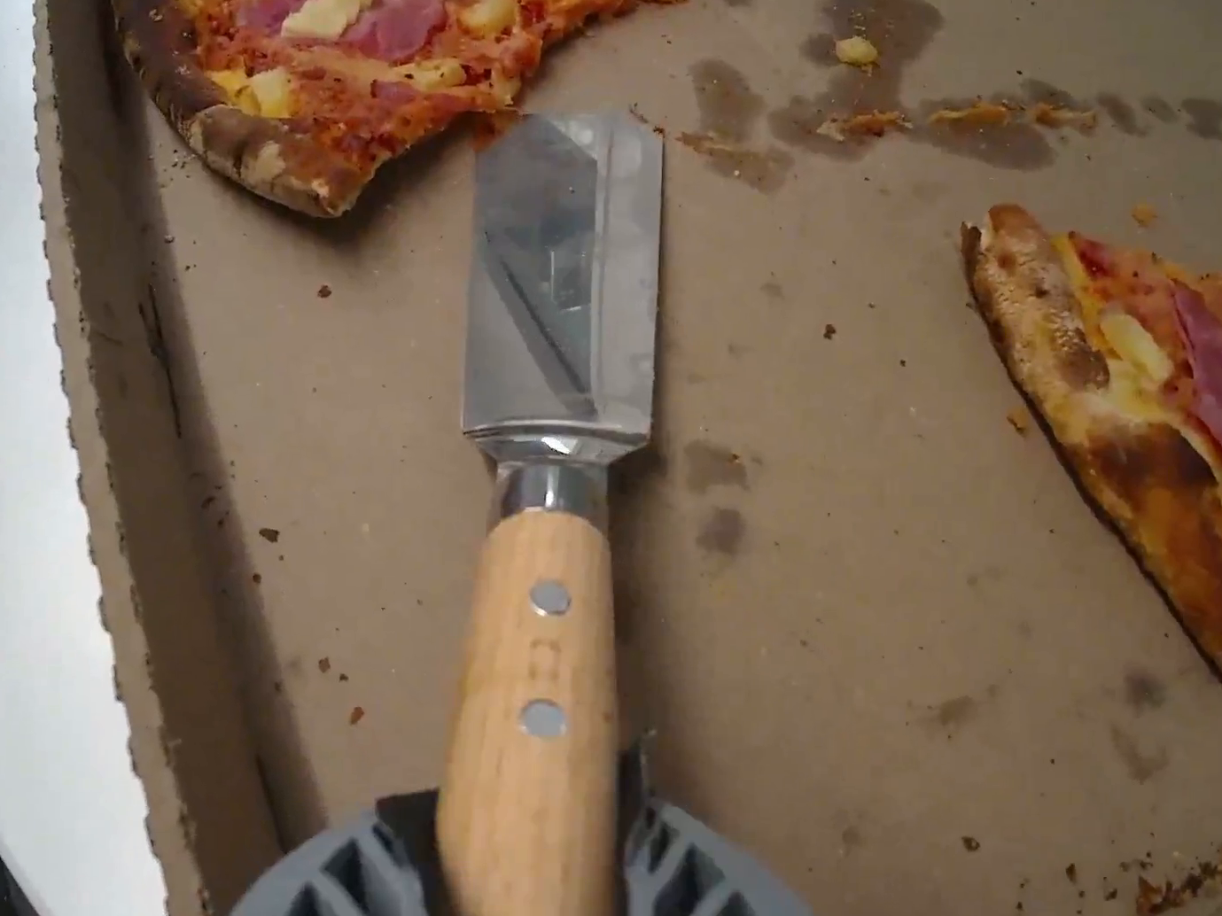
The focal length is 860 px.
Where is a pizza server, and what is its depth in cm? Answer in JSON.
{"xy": [557, 401], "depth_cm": 18.3}
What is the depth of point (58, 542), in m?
0.195
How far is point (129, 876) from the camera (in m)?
0.163
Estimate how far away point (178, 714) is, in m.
0.136
